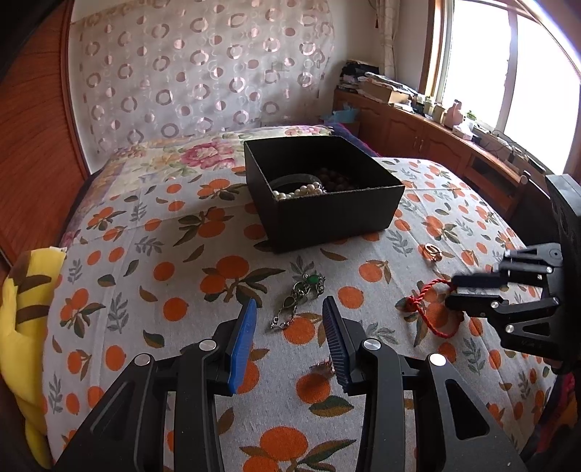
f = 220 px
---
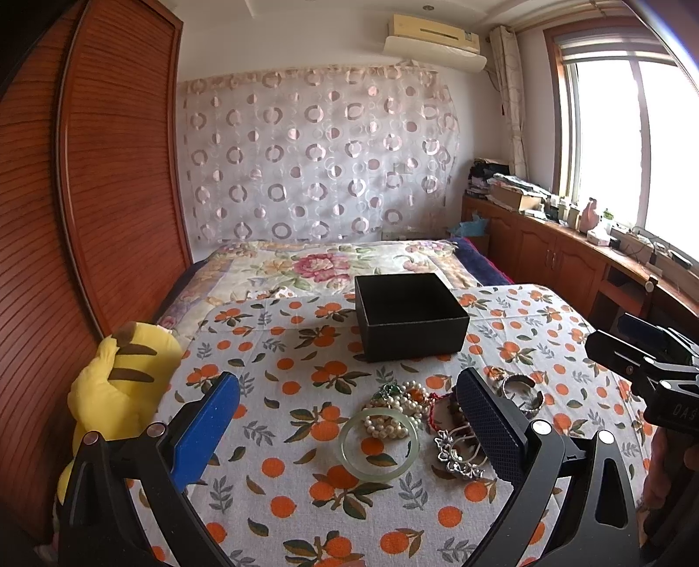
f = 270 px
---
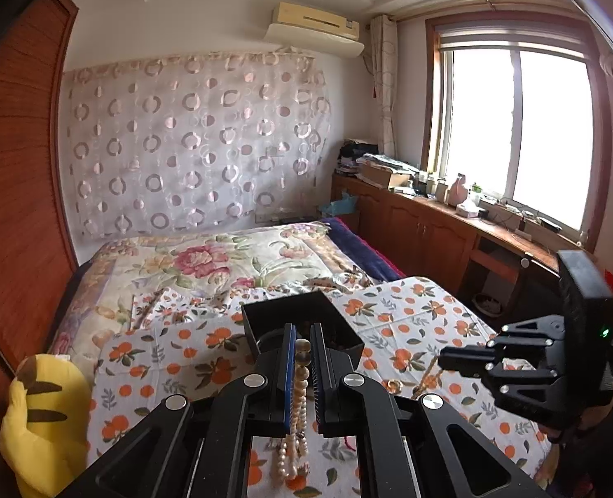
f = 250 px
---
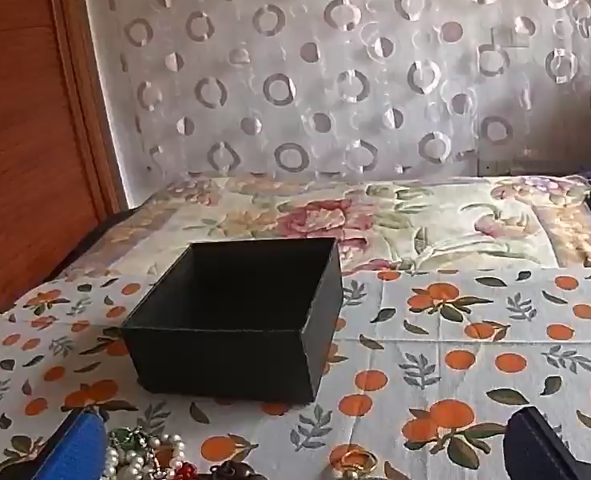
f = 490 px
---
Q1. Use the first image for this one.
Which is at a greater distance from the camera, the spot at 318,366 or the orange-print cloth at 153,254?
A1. The orange-print cloth at 153,254 is farther.

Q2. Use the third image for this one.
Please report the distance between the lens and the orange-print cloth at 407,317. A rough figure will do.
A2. Its depth is about 424 mm.

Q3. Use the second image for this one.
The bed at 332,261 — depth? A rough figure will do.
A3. Its depth is about 1292 mm.

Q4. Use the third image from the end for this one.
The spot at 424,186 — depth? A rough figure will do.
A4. About 2055 mm from the camera.

